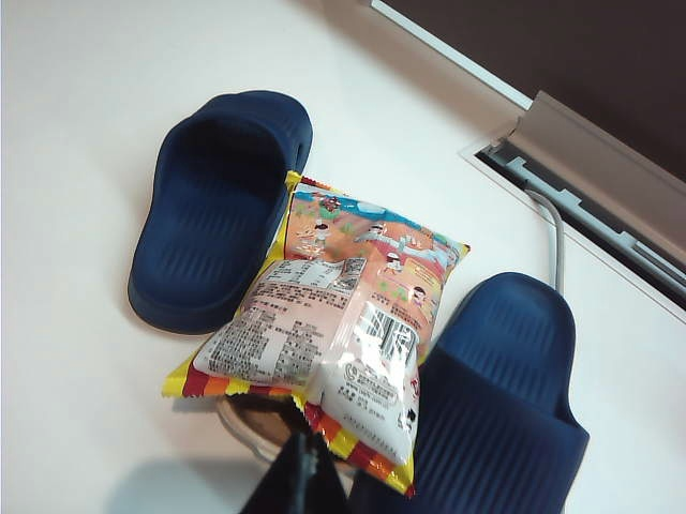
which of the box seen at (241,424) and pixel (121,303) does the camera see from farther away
Pixel (121,303)
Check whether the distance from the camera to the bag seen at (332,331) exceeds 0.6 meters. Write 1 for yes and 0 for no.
0
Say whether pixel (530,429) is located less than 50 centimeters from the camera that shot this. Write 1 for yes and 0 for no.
1
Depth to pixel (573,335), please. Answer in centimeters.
37.8 centimeters
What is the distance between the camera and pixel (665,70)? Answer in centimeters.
48.9 centimeters
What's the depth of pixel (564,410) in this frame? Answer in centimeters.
33.3 centimeters
